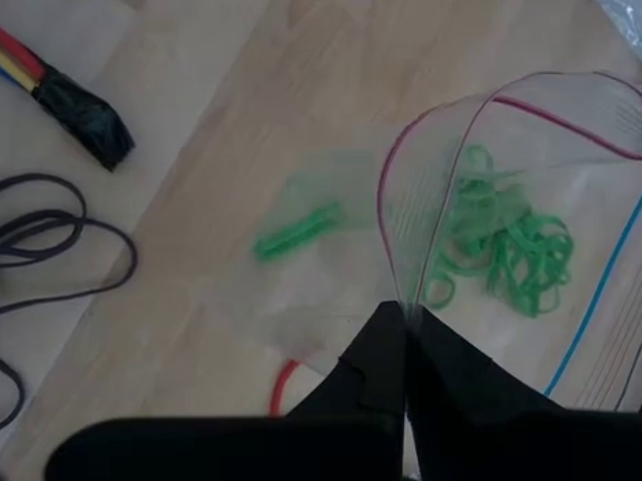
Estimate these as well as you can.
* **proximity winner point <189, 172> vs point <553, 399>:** point <189, 172>
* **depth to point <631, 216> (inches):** 14.3
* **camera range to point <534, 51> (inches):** 11.5
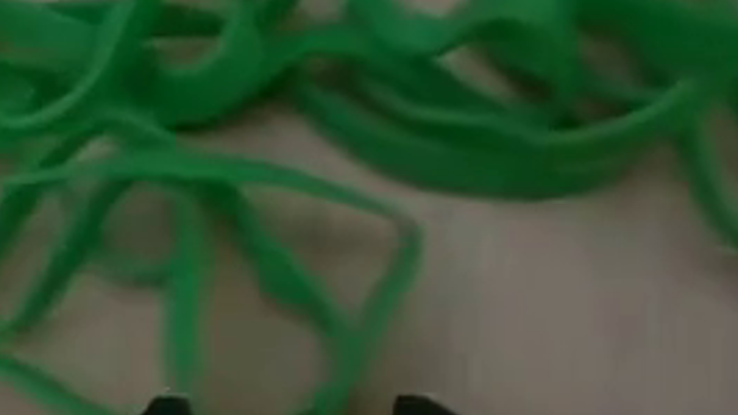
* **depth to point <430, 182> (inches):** 4.8
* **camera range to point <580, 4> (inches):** 4.8
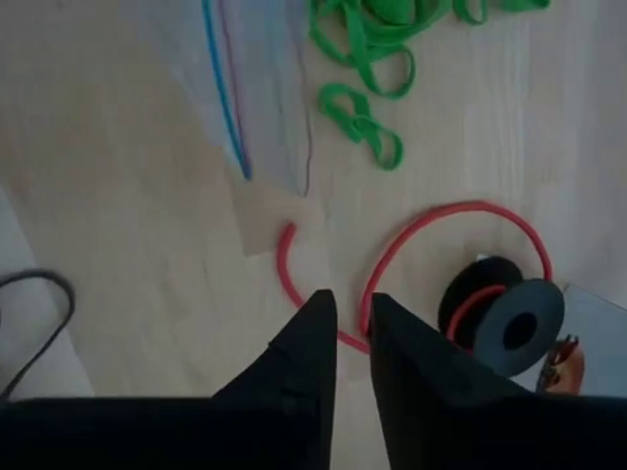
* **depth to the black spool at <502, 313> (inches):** 9.4
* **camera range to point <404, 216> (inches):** 9.3
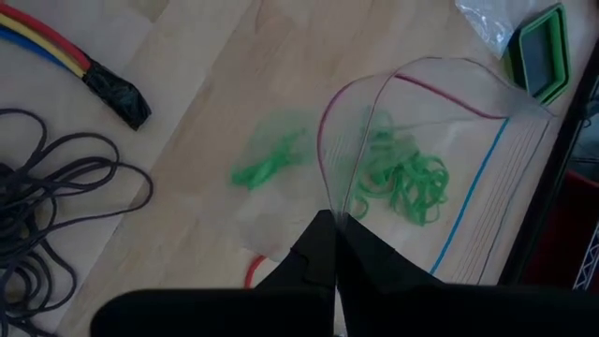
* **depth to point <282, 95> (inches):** 9.5
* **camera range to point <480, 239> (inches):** 15.8
